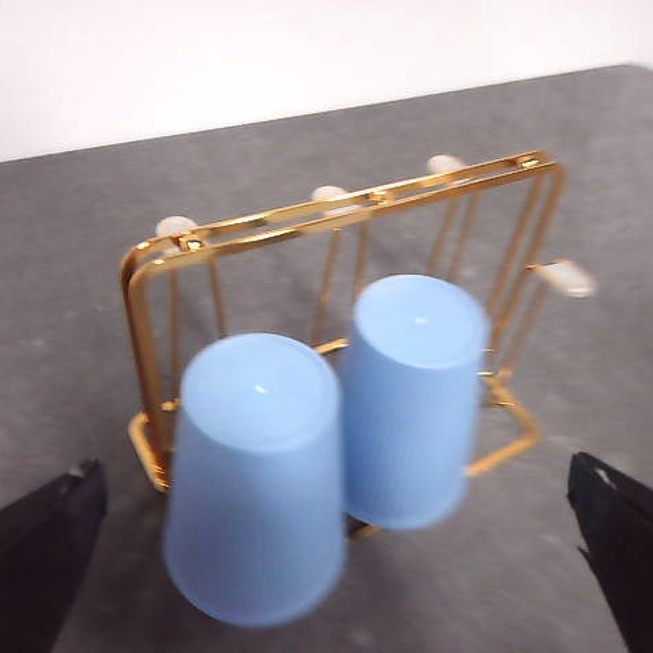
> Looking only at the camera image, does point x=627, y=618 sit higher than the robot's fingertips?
No.
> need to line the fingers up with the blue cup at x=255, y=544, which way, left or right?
The blue cup at x=255, y=544? left.
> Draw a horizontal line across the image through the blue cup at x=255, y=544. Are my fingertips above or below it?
The fingertips appear above the blue cup at x=255, y=544 in the image.
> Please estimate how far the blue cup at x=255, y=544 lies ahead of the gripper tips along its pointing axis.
8.6 centimeters ahead.
